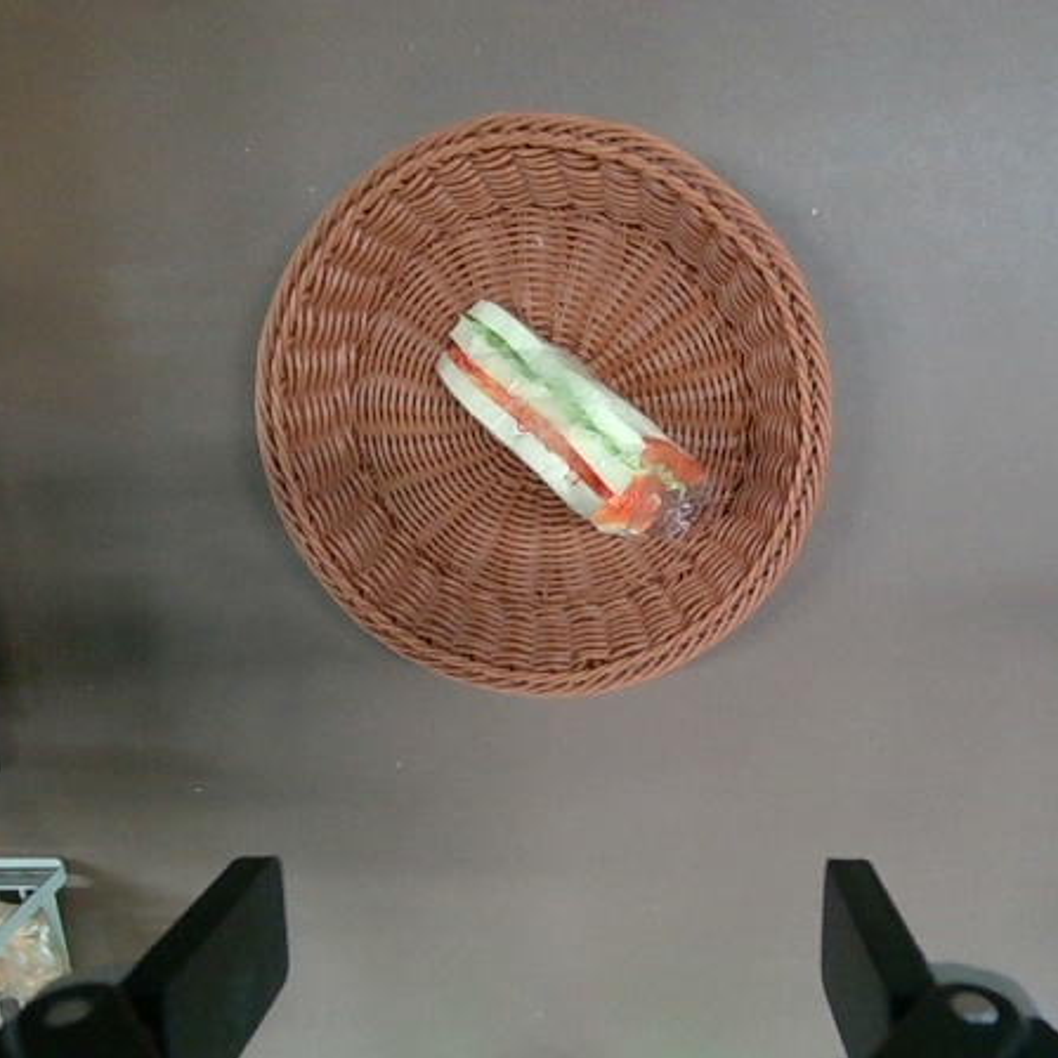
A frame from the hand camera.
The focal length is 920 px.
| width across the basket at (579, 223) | 29.1 centimeters |
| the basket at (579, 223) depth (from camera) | 48.0 centimeters |
